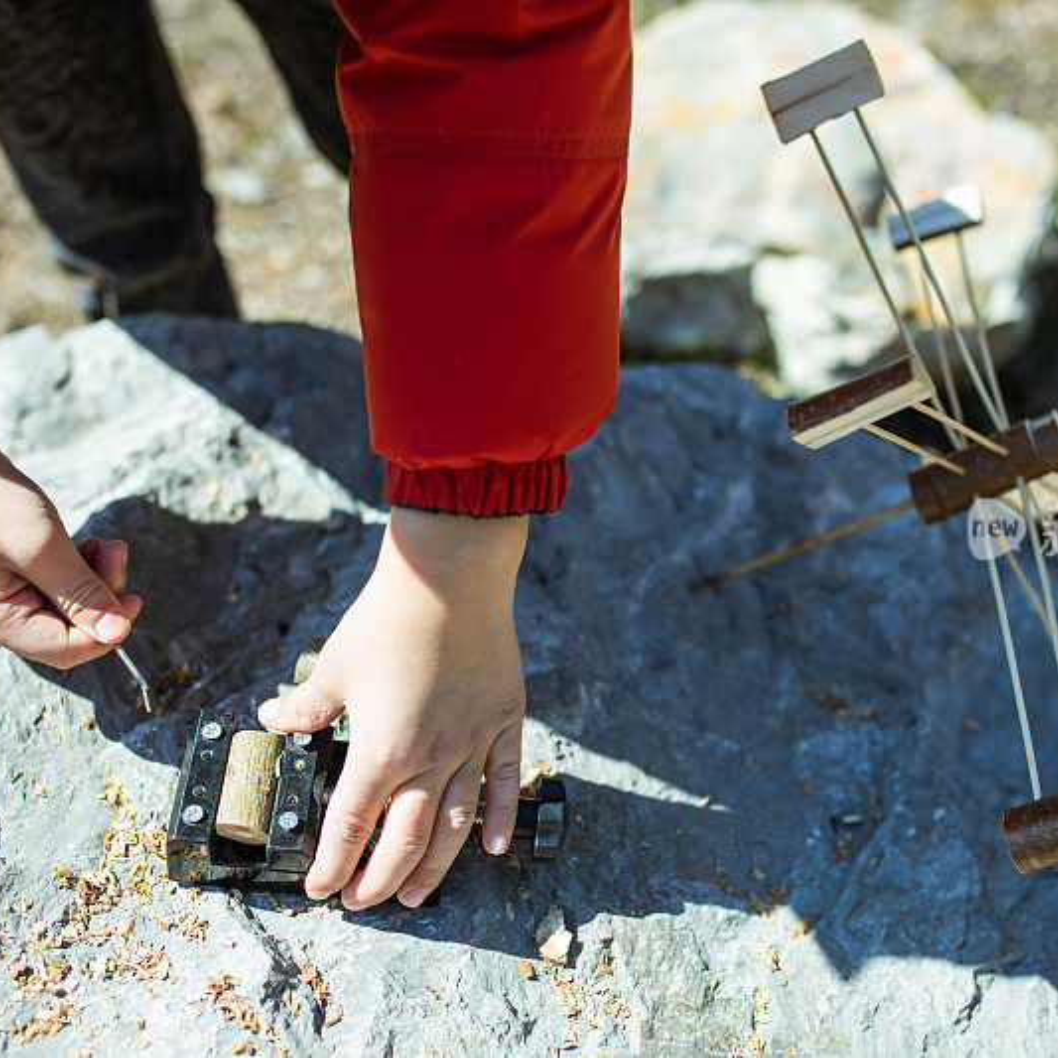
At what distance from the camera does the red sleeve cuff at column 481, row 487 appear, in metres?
0.633 m
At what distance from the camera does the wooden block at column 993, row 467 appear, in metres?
0.744 m
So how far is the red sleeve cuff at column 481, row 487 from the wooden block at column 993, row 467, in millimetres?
260 mm
